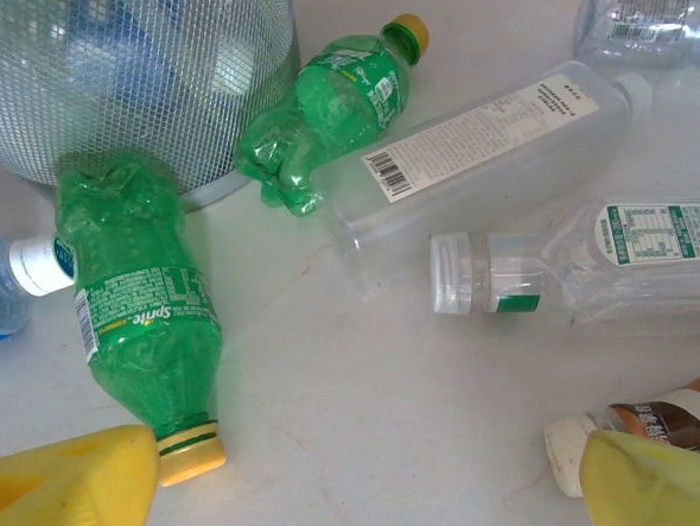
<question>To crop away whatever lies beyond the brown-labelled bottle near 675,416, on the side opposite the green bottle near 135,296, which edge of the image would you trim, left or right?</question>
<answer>Right.</answer>
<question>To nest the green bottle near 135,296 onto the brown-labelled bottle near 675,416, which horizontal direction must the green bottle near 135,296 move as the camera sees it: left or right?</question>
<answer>Right.</answer>
